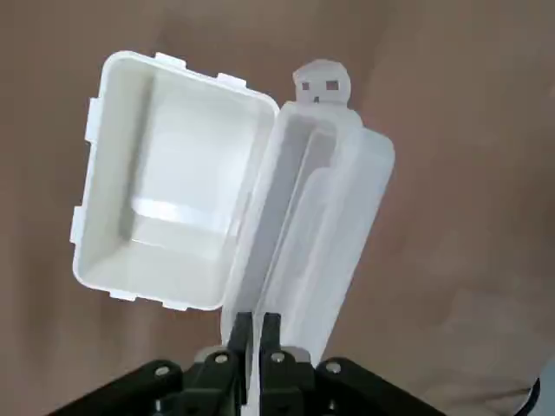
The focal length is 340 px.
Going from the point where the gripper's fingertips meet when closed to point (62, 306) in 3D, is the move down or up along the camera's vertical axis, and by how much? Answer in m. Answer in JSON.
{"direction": "down", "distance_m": 0.072}

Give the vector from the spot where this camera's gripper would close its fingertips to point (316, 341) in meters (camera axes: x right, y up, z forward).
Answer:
(0.027, -0.009, 0.006)

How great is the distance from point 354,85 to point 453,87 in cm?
12.3

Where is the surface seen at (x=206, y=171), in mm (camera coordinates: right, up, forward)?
(-85, 45, 398)

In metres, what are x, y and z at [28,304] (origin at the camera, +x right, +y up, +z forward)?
(-0.323, -0.123, 0.429)

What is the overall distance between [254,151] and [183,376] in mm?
313

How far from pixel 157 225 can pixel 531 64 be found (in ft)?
1.62

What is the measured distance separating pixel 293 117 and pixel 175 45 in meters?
0.24

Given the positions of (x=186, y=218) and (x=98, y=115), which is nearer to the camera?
(x=98, y=115)

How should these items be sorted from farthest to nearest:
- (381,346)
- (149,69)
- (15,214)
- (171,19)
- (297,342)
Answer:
(381,346) → (15,214) → (171,19) → (149,69) → (297,342)

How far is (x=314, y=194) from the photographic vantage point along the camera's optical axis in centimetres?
15.3

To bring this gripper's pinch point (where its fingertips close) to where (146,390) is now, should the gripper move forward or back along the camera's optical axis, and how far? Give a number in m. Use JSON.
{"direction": "back", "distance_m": 0.062}

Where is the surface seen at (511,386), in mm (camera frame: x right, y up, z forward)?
(393, -301, 564)

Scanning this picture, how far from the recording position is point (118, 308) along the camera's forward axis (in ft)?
1.45

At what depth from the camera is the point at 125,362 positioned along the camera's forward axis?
0.47 m

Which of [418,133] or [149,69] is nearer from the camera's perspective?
[149,69]

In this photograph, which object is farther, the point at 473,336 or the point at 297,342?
the point at 473,336

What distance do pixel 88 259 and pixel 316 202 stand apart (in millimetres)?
271

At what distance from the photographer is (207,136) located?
38.5 cm

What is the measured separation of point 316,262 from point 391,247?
0.34 m

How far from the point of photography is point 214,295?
36.0 centimetres

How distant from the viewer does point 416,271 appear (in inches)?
18.68

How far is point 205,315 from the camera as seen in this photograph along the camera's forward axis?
458 millimetres

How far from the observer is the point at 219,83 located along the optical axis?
27.2 centimetres

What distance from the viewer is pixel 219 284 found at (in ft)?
1.24

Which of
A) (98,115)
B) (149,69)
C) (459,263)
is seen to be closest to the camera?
(98,115)

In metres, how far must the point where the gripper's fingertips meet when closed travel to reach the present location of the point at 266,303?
0.02
